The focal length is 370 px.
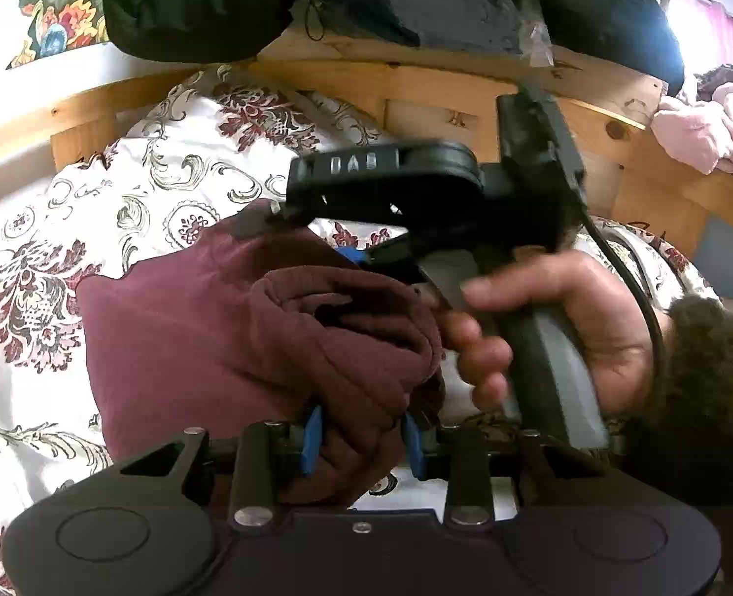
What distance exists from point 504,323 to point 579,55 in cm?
39.2

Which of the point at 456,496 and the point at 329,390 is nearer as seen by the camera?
the point at 456,496

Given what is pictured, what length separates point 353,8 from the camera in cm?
35.9

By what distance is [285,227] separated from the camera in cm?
19.8

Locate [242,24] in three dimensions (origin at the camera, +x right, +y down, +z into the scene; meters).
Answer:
(-0.146, -0.331, 0.336)

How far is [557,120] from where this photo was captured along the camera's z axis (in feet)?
0.459

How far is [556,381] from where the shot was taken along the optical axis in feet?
0.504

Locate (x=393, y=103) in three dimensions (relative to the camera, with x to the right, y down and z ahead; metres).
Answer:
(0.039, -0.282, 0.481)

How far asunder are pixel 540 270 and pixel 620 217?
305mm

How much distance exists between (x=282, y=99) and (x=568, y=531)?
1.866ft

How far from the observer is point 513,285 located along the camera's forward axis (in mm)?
161

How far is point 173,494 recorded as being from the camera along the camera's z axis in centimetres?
6.0

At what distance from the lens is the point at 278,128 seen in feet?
1.507

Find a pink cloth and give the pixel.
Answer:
(704, 133)

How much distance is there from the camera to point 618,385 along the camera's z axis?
0.487ft

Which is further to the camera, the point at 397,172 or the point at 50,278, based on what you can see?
the point at 50,278

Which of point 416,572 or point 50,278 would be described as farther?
point 50,278

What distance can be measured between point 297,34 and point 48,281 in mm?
523
